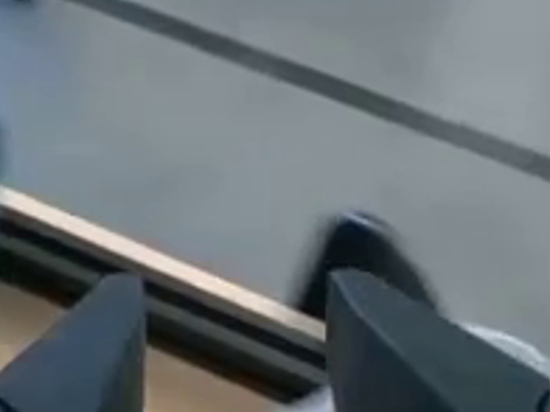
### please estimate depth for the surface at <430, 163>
180.9 cm.

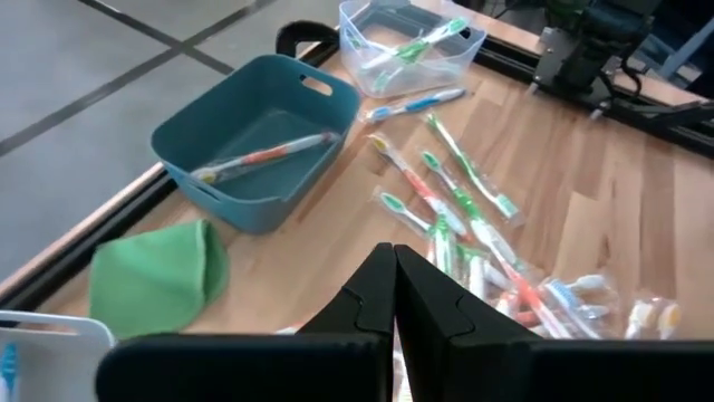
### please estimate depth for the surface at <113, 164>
142.3 cm.

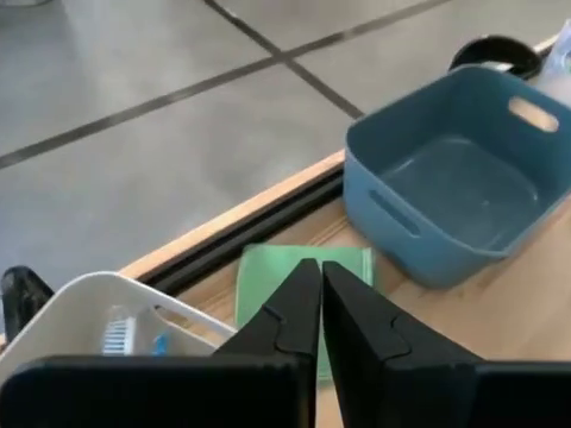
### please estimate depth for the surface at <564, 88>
43.1 cm.

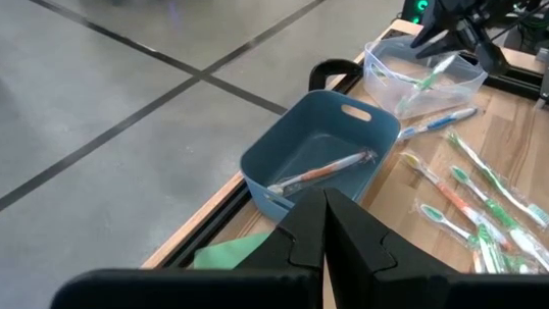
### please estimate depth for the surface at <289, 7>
293.8 cm.

